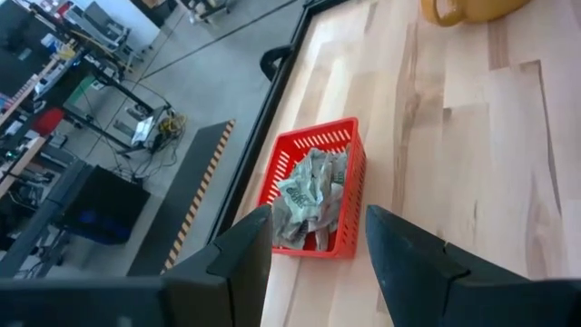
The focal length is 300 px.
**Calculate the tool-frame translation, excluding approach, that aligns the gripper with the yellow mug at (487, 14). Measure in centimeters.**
Aligning the claw with the yellow mug at (487, 14) in the gripper's own frame takes 21.7 centimeters right and 10.7 centimeters up.

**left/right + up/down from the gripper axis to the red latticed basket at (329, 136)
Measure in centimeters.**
To center the red latticed basket at (329, 136) on the tool axis, the gripper moves 3.2 centimeters right and 3.1 centimeters down.

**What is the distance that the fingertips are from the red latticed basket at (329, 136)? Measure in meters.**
roughly 0.246 meters

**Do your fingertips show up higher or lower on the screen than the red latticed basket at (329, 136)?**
In the shot, the fingertips appear lower than the red latticed basket at (329, 136).

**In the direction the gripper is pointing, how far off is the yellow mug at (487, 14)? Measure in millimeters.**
I'd say 288 millimeters.

